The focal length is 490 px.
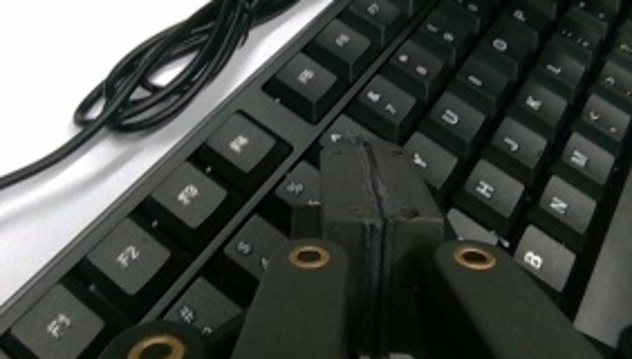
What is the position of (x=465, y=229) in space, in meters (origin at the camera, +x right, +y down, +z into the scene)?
(0.038, 0.013, 0.125)

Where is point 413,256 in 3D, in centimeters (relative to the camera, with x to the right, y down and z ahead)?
(1.5, 1.2, 7.8)

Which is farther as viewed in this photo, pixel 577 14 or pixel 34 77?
pixel 577 14

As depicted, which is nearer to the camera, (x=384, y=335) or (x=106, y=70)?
(x=384, y=335)

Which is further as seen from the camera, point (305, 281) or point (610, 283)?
point (610, 283)

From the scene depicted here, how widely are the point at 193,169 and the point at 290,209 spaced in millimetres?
26

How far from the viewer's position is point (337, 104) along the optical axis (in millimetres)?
140

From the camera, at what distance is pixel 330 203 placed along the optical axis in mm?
82

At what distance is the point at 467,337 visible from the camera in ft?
0.198

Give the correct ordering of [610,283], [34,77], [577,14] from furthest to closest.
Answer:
[577,14] > [34,77] > [610,283]

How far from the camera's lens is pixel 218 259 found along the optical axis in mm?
113

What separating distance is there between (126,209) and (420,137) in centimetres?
7.9

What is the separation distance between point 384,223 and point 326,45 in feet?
0.272

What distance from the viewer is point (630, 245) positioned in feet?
0.433

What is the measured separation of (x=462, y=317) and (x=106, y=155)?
116 millimetres

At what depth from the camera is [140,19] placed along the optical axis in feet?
0.554

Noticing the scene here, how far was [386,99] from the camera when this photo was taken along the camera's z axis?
14.0 cm

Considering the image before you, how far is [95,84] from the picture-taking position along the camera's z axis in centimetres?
15.4

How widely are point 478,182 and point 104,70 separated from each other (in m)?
0.121

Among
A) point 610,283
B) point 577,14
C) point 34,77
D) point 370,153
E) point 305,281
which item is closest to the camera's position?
point 305,281

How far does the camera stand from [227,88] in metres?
0.160

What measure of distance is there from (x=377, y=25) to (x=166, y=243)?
0.302 ft

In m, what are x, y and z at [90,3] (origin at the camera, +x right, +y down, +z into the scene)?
(-0.080, -0.063, 0.169)
